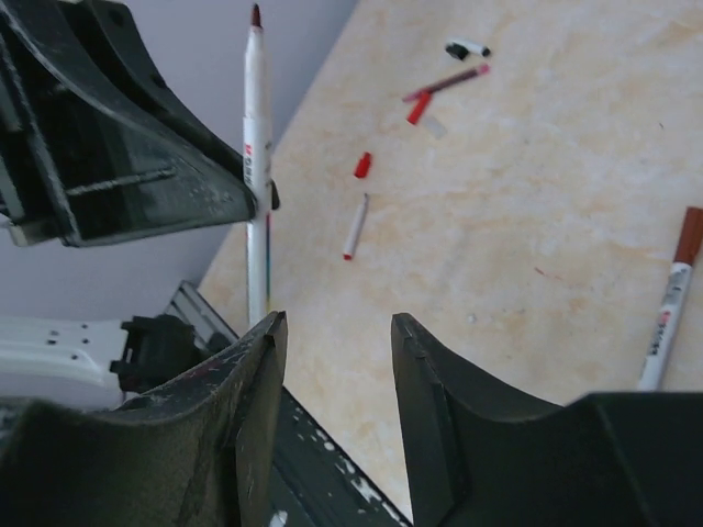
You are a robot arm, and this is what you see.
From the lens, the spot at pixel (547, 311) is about 326 millimeters away.
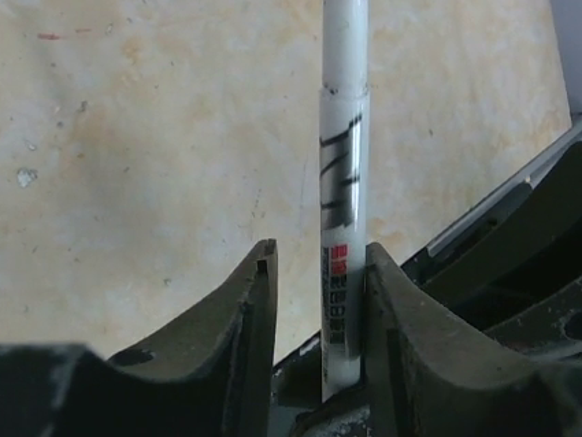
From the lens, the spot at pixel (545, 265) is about 155 millimeters away.
